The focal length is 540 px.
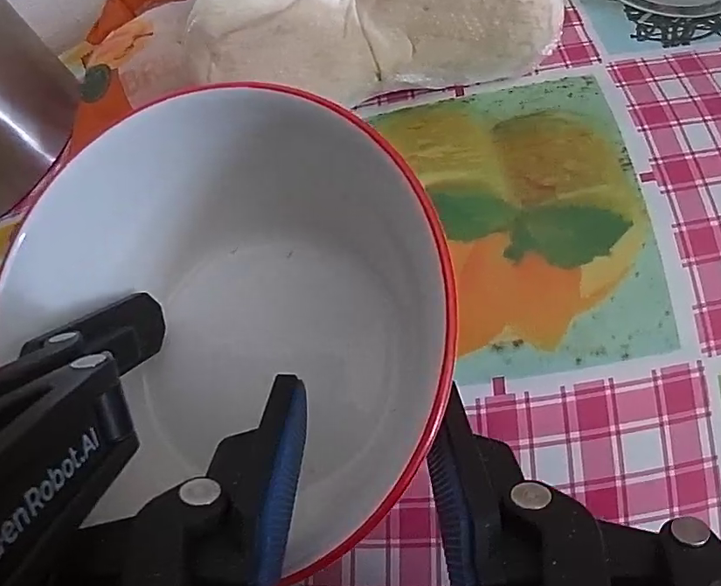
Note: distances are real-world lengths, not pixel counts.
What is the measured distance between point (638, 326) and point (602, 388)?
0.021 m

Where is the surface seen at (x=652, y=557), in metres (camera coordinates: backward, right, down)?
(-0.068, 0.046, 0.043)

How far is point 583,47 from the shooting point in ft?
0.629

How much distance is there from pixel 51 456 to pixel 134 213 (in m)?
0.091

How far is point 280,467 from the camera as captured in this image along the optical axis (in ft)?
0.294

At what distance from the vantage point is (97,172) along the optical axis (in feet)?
0.428

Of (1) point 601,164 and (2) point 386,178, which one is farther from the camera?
(1) point 601,164

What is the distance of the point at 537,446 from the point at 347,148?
0.094 meters

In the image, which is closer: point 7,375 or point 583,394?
point 7,375

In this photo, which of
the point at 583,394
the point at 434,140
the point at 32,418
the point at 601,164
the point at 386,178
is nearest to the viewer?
the point at 32,418

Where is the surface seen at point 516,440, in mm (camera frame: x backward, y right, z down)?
(-142, 44, 42)

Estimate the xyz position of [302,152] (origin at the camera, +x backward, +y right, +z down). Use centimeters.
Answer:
(-13.3, -1.5, -3.6)

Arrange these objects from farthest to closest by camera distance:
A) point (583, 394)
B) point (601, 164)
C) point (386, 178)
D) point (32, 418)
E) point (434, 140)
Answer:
point (434, 140), point (601, 164), point (583, 394), point (386, 178), point (32, 418)

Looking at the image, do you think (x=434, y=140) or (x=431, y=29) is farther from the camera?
(x=434, y=140)

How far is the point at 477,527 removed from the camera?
0.074m

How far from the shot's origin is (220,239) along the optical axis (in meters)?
0.161

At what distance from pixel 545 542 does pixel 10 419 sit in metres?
0.083

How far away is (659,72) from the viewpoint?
0.173m

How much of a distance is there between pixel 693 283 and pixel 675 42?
0.113 m

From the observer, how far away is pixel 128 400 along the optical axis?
149 millimetres

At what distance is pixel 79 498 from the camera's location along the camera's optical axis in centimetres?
7.2

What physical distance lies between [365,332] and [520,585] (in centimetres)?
9.0

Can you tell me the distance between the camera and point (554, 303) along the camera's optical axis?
6.01 inches
